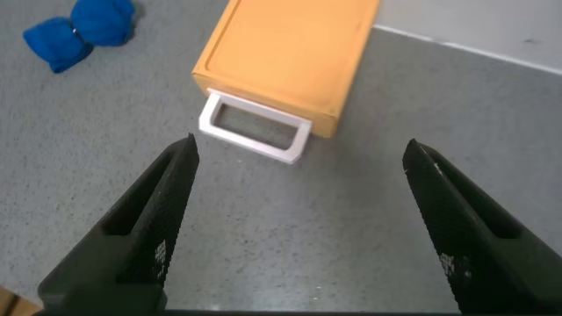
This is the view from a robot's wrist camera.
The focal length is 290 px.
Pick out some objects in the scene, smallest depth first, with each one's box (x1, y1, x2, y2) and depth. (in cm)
1. orange drawer box: [192, 0, 379, 138], 36.3 cm
2. blue cloth bundle: [23, 0, 134, 73], 44.7 cm

